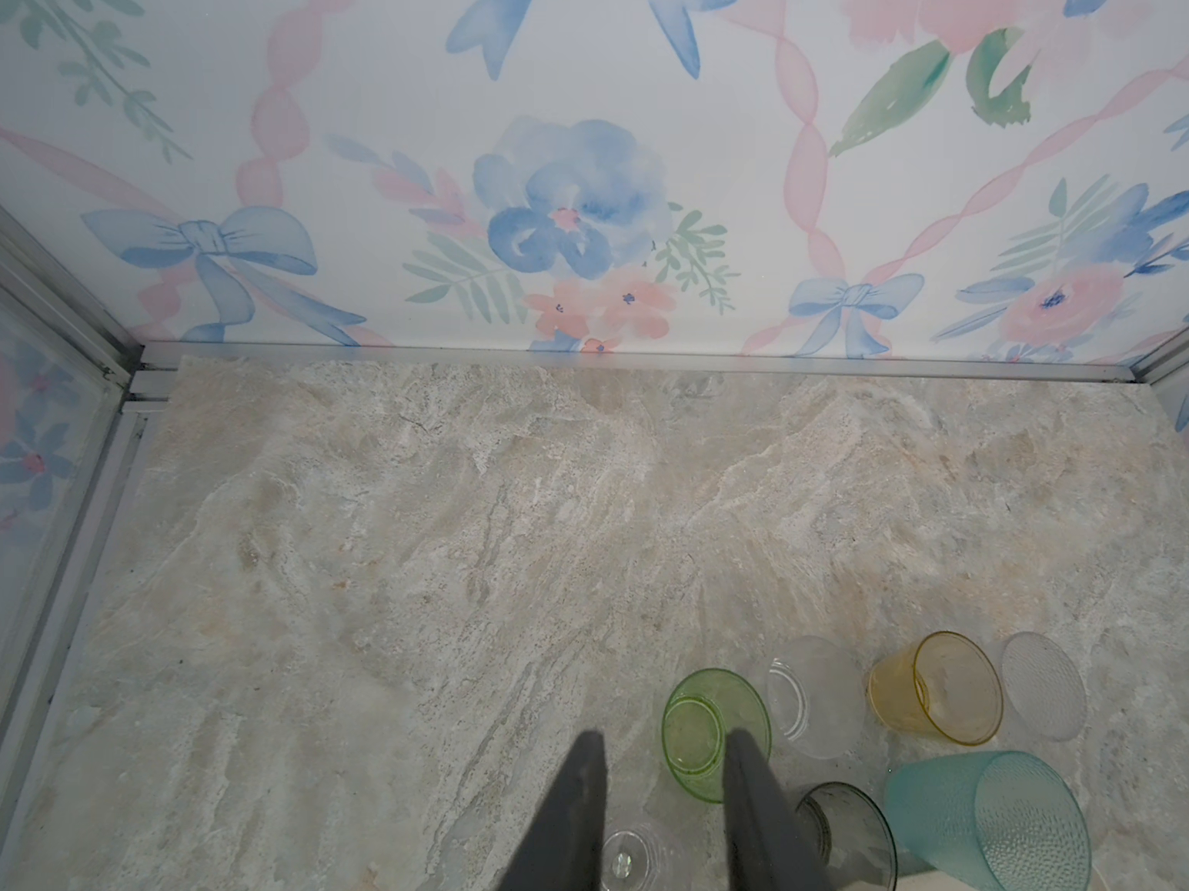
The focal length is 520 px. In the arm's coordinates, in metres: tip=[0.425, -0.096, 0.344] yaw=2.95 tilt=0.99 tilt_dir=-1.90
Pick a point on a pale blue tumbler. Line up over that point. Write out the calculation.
Pale blue tumbler: at (982, 811)
Where the gripper would land: (581, 763)
Offset right in the image ~ 0.237 m
Offset up in the image ~ -0.025 m
Image right, in the arm's axes = (cos(yaw), sin(yaw)) = (cos(2.95), sin(2.95)) = (-0.982, 0.190)
Image up, in the arm's axes = (-sin(yaw), cos(yaw)) = (-0.190, -0.982)
Move = offset right * image right + offset up * image up = 0.237 * (-0.982, 0.190) + (-0.025) * (-0.190, -0.982) = (-0.228, 0.070) m
Goal = tip + move = (0.425, -0.096) + (-0.228, 0.070) = (0.197, -0.026) m
Distance to move = sqrt((-0.228)**2 + 0.070**2) = 0.239 m
Lined up before moving (within 0.02 m)? 0.239 >= 0.02, so no
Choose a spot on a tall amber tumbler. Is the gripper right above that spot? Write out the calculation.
Tall amber tumbler: at (936, 692)
Where the gripper would land: (581, 763)
Offset right in the image ~ 0.249 m
Offset up in the image ~ 0.041 m
Image right, in the arm's axes = (cos(yaw), sin(yaw)) = (cos(2.95), sin(2.95)) = (-0.982, 0.190)
Image up, in the arm's axes = (-sin(yaw), cos(yaw)) = (-0.190, -0.982)
Move = offset right * image right + offset up * image up = 0.249 * (-0.982, 0.190) + 0.041 * (-0.190, -0.982) = (-0.252, 0.007) m
Goal = tip + move = (0.425, -0.096) + (-0.252, 0.007) = (0.173, -0.089) m
Distance to move = sqrt((-0.252)**2 + 0.007**2) = 0.252 m
Lined up (within 0.02 m)? 0.252 >= 0.02, so no
